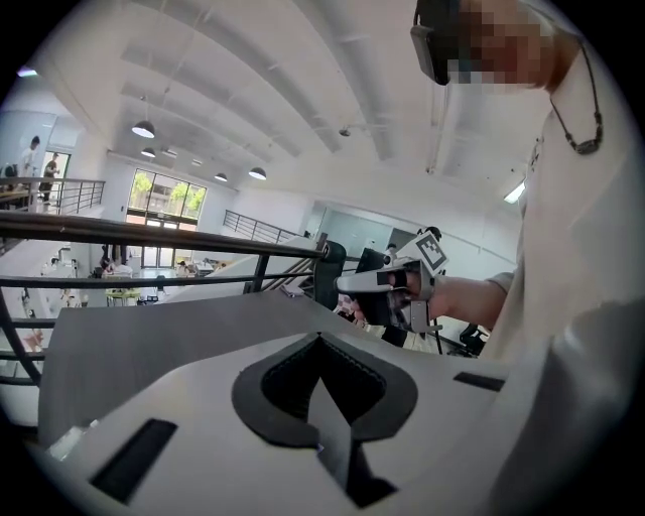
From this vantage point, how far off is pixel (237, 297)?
0.70 metres
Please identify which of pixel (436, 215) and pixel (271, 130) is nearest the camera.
Pixel (436, 215)
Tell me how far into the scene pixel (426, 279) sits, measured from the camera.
0.19 metres
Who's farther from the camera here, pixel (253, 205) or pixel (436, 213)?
Pixel (253, 205)
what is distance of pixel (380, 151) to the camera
3.02 metres
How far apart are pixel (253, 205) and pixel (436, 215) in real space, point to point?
6.36 metres
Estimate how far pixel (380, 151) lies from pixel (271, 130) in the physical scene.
3.10 metres
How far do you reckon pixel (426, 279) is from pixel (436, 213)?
3.68 metres
